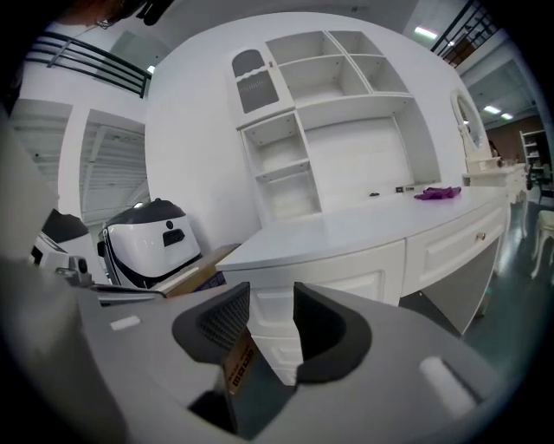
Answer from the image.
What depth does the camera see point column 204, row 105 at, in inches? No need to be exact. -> ~31 in
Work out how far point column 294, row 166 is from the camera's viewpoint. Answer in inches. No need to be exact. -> ~23 in
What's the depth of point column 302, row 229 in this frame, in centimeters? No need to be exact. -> ~39 cm
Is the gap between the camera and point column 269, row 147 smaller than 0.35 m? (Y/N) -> N
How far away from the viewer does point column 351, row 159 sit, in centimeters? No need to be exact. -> ~68 cm
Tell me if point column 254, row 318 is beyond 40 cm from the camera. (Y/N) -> N
